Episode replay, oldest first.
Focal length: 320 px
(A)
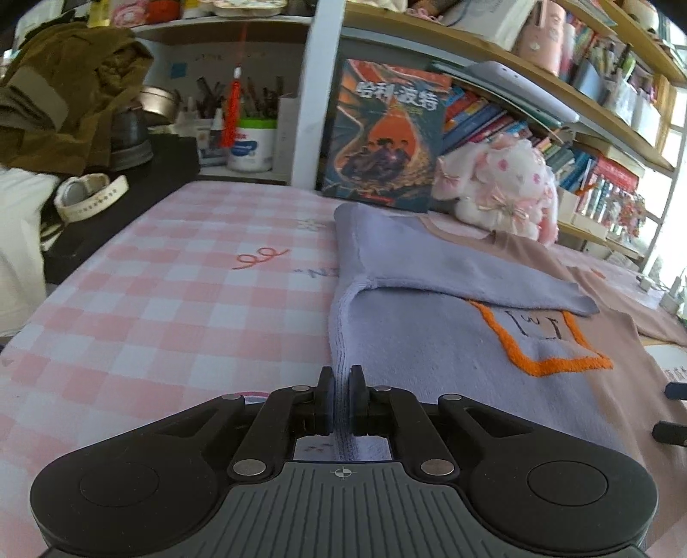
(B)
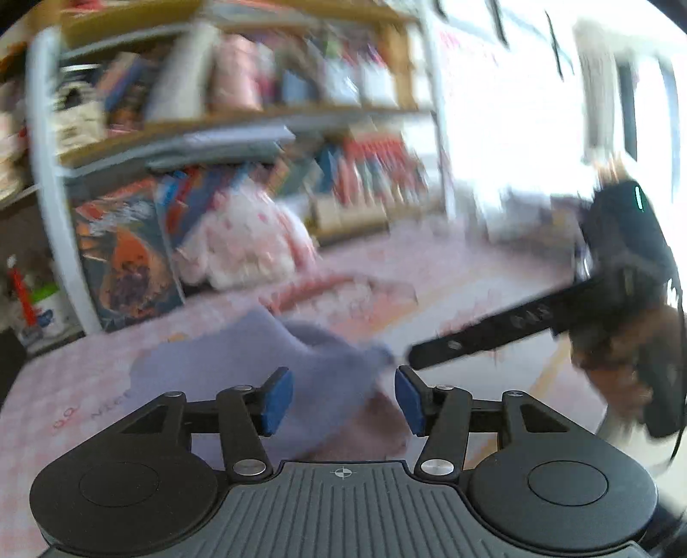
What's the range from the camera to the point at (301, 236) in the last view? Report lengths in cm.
56.5 centimeters
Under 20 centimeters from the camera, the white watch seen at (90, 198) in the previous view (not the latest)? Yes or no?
no
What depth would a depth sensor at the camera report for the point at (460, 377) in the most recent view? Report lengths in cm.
26.1 centimeters
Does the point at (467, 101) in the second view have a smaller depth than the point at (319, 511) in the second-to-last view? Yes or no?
no
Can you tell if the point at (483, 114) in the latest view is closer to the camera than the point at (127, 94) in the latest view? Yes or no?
no
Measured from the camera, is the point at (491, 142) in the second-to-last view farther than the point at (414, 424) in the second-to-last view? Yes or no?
yes
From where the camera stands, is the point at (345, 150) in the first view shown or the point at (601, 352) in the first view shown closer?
the point at (601, 352) in the first view shown
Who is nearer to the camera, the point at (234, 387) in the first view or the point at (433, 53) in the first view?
the point at (234, 387) in the first view
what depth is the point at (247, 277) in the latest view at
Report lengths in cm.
53.5 centimeters
